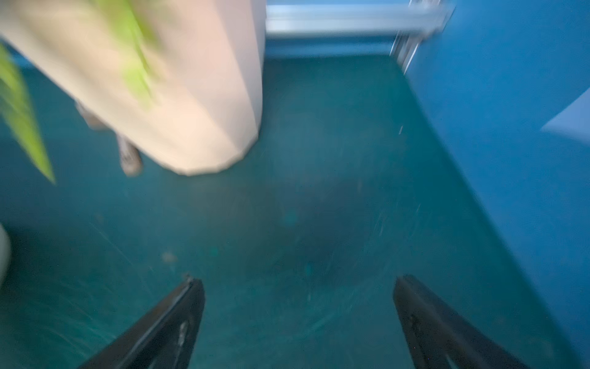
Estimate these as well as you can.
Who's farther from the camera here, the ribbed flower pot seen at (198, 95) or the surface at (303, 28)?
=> the surface at (303, 28)
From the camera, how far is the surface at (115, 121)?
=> roughly 17.0 centimeters
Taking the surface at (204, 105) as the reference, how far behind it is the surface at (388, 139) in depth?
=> roughly 14.9 centimeters
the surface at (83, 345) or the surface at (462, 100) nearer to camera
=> the surface at (83, 345)
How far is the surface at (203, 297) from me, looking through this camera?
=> roughly 10.0 centimeters
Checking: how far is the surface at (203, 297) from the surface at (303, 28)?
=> roughly 36.3 centimeters
